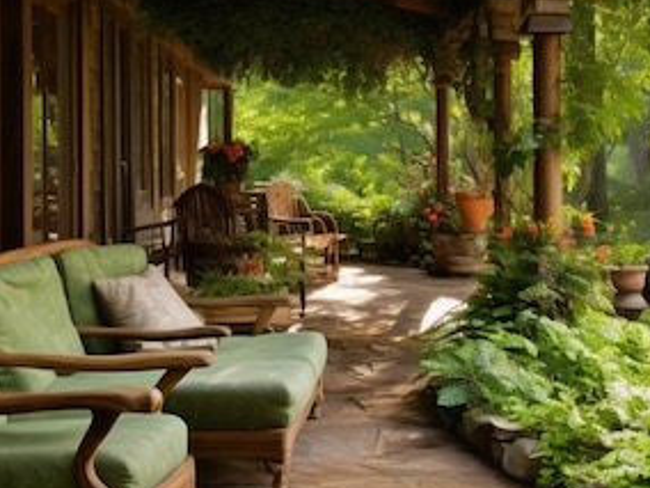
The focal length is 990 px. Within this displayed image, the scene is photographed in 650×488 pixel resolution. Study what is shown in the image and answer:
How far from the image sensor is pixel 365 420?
185 inches

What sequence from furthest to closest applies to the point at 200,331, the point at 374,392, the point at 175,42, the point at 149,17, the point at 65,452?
1. the point at 175,42
2. the point at 149,17
3. the point at 374,392
4. the point at 200,331
5. the point at 65,452

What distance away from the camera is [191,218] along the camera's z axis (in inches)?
275

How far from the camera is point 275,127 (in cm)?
1486

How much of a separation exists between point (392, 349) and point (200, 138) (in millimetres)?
7356

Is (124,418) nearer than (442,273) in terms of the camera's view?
Yes

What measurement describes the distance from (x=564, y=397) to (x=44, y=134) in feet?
11.0

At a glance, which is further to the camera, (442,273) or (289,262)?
(442,273)

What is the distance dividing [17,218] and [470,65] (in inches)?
146

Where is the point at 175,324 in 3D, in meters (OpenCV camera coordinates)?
(-0.64, 0.34, 4.23)

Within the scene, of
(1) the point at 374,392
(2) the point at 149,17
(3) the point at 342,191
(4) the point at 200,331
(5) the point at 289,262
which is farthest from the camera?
(3) the point at 342,191

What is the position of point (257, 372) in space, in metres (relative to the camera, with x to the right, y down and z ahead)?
(-0.25, 0.48, 3.74)

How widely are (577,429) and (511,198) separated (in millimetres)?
3657

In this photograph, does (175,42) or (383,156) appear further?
(383,156)

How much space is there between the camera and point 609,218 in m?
12.2

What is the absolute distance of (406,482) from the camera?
12.4 ft

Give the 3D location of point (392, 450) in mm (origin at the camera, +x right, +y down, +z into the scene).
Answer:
(285, 868, 4233)

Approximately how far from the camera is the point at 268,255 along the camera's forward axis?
6481mm

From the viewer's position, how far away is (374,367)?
5849mm

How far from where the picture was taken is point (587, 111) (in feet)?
18.6

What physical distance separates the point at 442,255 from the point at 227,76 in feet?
10.0

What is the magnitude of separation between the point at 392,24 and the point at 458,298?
2.42 meters

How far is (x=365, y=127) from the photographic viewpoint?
47.2ft
